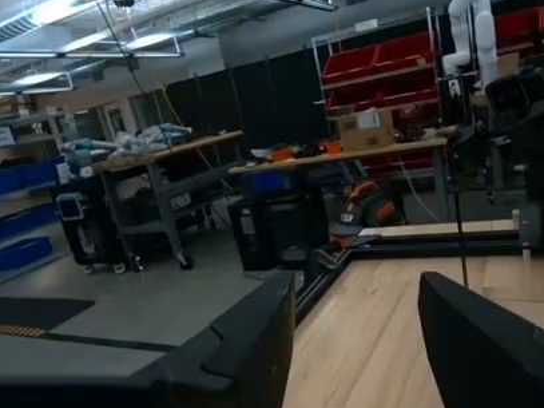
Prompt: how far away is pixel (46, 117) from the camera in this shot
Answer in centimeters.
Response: 568.4 cm

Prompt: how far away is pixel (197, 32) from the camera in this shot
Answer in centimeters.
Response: 561.9 cm

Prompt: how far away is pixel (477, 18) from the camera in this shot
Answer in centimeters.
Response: 225.3 cm

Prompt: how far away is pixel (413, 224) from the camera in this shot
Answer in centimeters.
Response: 323.4 cm

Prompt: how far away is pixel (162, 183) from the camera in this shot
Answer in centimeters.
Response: 383.8 cm

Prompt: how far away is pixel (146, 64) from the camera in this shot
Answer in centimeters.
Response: 572.7 cm

